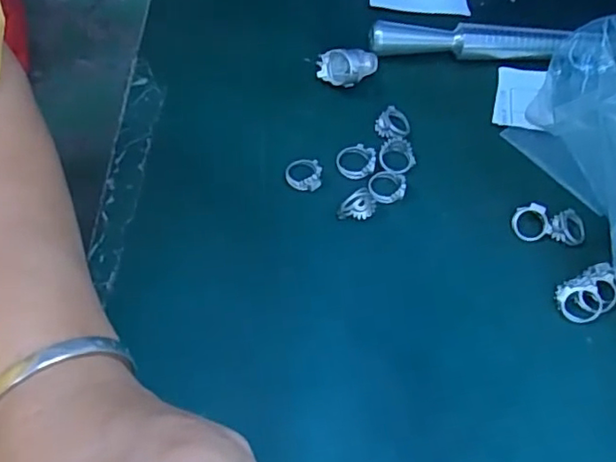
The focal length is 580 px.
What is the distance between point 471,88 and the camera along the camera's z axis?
39.3cm

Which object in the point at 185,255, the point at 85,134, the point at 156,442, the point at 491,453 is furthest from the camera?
the point at 85,134

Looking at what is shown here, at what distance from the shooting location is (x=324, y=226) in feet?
1.094

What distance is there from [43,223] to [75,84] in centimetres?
119.6

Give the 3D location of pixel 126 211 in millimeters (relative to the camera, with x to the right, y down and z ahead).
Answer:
(-103, -11, 329)

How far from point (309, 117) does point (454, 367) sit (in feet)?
0.576

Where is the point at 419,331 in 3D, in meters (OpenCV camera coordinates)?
(0.059, 0.054, 0.309)

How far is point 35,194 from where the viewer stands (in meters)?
0.230

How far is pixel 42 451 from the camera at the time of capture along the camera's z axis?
16.5cm

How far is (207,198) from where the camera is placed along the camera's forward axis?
1.113 feet

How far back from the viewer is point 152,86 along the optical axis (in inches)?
14.63

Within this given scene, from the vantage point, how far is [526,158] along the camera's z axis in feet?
1.190

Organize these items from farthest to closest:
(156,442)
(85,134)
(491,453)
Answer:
1. (85,134)
2. (491,453)
3. (156,442)

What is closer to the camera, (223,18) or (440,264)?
(440,264)

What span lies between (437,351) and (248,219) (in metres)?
0.128

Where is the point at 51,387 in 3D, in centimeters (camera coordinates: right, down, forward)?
(-8.0, 4.9, 18.2)

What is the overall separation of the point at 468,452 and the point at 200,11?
32.9 centimetres

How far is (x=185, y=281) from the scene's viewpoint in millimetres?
311

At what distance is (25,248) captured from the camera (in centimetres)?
21.3

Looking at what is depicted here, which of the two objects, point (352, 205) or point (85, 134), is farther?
point (85, 134)

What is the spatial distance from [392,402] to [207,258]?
124 millimetres

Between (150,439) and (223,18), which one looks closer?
(150,439)

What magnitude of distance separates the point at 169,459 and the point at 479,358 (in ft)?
0.634
